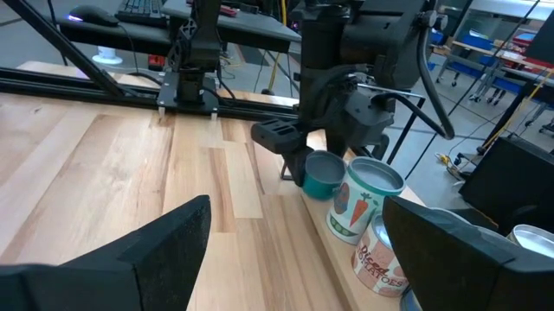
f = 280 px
[INFO] point 234,267-to-small teal can @ 323,174 depth gap (cm): 6.2
[INFO] measured depth of the carrot-labelled can @ 362,200 (cm): 29.6
[INFO] point 505,122 or point 209,35 farther away: point 505,122
